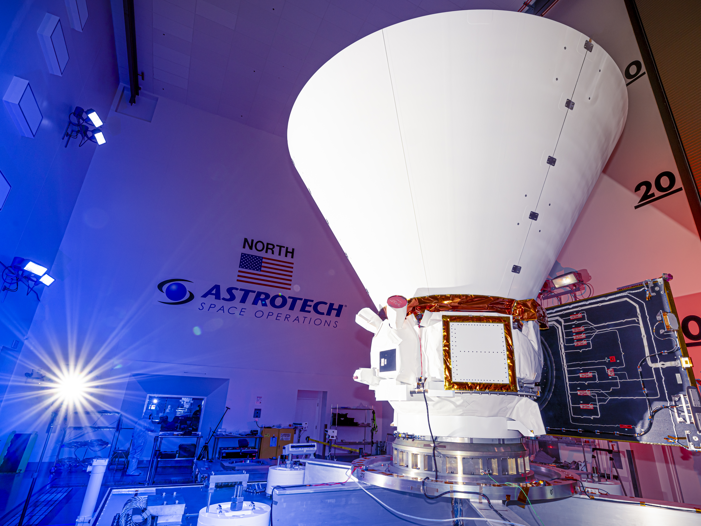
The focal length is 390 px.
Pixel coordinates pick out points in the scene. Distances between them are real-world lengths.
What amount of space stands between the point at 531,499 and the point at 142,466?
797 centimetres

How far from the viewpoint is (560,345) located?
2890 millimetres

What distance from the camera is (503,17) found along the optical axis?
88.4 inches

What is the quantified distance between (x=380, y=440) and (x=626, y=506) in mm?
8811

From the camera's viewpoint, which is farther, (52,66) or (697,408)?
(52,66)

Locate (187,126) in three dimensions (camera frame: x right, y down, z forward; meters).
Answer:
(-3.89, -3.28, 9.56)

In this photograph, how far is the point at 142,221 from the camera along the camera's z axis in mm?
8618

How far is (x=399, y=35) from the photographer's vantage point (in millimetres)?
2348

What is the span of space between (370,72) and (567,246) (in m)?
5.03

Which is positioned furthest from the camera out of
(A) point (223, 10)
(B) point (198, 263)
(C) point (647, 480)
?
(B) point (198, 263)

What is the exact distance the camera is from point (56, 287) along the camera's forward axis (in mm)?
7576

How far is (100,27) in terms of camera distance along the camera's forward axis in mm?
6688

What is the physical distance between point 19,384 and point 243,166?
6.17 m

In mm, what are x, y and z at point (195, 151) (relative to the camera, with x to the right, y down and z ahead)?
(-3676, -2659, 9483)

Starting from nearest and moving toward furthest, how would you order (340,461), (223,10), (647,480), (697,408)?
(697,408) < (340,461) < (647,480) < (223,10)

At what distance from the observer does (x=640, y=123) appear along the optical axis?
5246mm

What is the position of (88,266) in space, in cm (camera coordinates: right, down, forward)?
(-513, 8, 792)

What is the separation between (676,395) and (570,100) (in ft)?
6.18

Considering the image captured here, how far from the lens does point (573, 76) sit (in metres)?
2.42

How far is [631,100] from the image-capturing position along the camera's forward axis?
17.8ft

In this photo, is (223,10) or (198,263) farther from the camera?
(198,263)

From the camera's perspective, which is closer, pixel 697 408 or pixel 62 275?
pixel 697 408

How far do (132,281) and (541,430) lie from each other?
835cm
